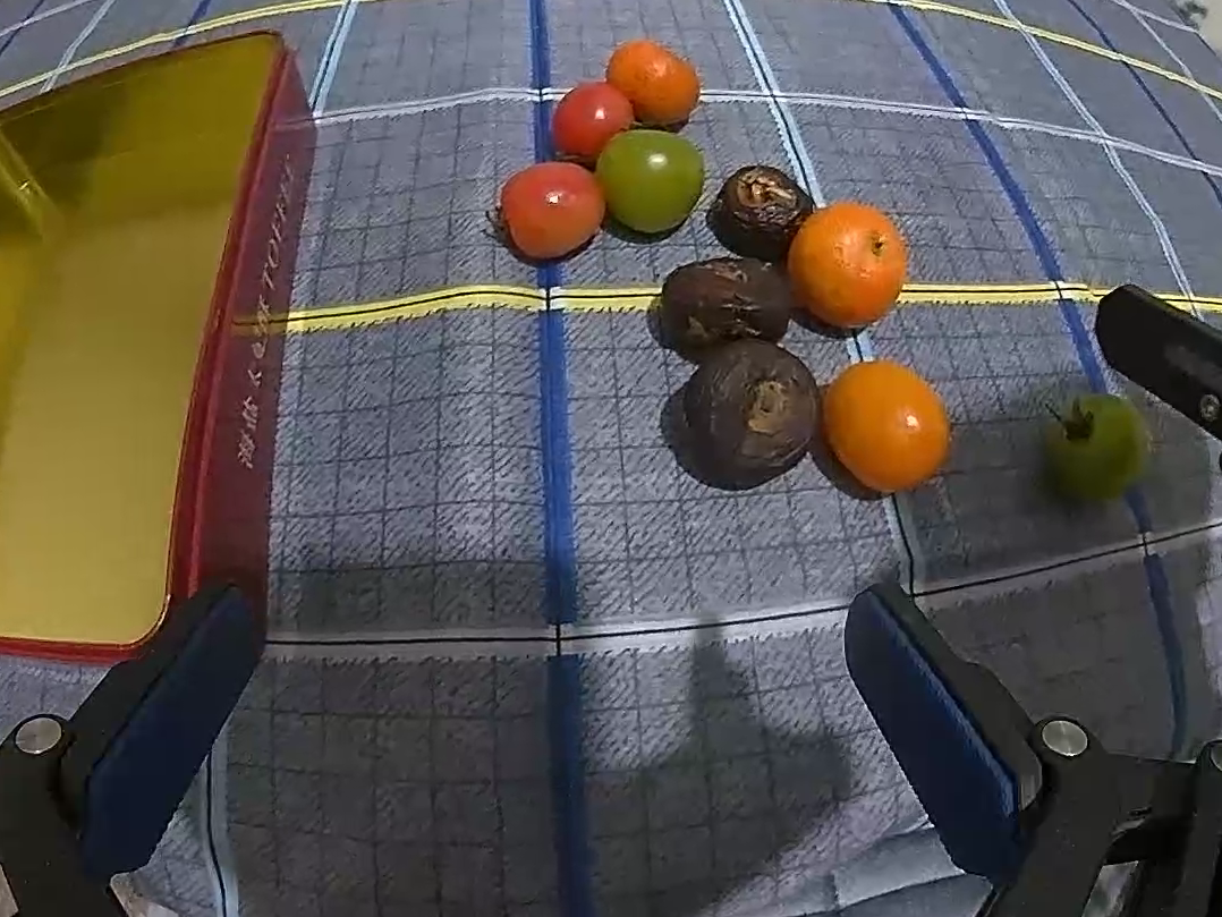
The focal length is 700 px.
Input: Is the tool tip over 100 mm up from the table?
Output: no
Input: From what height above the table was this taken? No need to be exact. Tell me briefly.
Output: The lens's height over the table is 187 mm.
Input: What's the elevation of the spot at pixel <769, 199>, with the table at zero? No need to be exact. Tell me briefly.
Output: The spot at pixel <769, 199> is 20 mm above the table.
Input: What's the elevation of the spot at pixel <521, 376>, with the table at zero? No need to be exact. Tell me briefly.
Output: The spot at pixel <521, 376> is 0 mm above the table.
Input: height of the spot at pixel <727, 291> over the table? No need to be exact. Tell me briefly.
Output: The spot at pixel <727, 291> is 27 mm above the table.
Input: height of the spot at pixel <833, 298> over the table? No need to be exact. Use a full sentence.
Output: Measured up from the table, the spot at pixel <833, 298> is at 20 mm.
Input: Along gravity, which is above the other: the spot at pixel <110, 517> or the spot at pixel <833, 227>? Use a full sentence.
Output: Of the spot at pixel <110, 517> and the spot at pixel <833, 227>, the spot at pixel <833, 227> is higher.
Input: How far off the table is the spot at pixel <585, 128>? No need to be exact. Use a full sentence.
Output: Relative to the table, the height of the spot at pixel <585, 128> is 21 mm.
